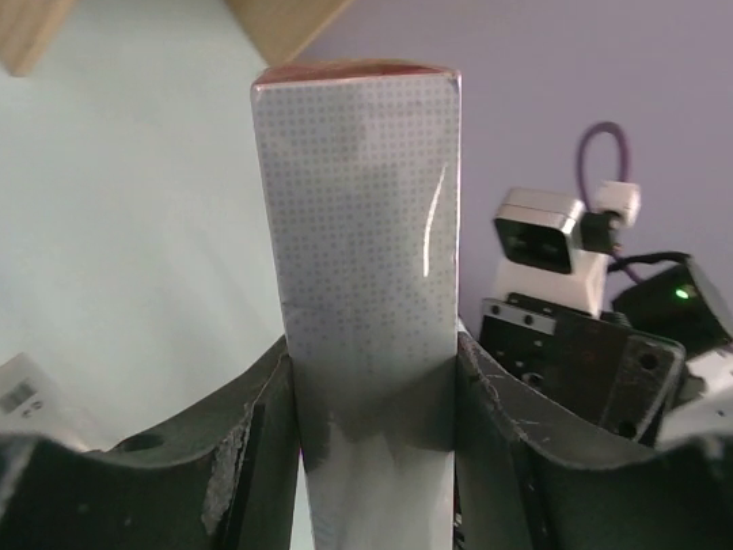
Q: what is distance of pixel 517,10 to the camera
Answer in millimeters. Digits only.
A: 742
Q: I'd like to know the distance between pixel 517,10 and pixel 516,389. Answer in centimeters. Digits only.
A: 77.8
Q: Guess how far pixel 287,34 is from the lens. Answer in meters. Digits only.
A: 0.755
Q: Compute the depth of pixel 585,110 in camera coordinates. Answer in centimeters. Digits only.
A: 75.1
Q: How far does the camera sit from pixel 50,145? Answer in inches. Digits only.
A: 17.5
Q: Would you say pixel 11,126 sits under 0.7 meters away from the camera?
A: Yes.
